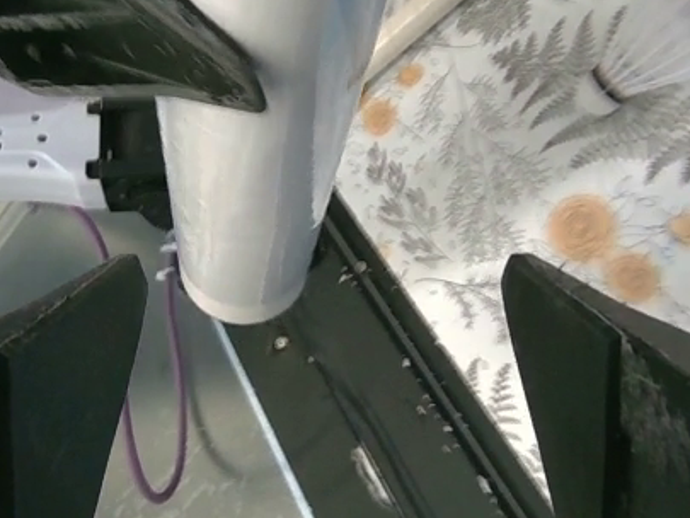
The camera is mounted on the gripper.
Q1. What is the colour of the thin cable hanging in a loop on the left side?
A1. Purple

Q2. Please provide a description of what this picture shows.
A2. The picture shows a close view past two dark gripper fingers of a white cylindrical robot part mounted near a black rail, with a looped purple cable on the left and a shuttlecock on a white surface patterned with ferns and orange flowers on the right.

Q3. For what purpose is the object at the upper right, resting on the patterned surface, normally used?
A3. Playing badminton

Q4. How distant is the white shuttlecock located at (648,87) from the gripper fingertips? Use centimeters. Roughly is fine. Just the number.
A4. 30

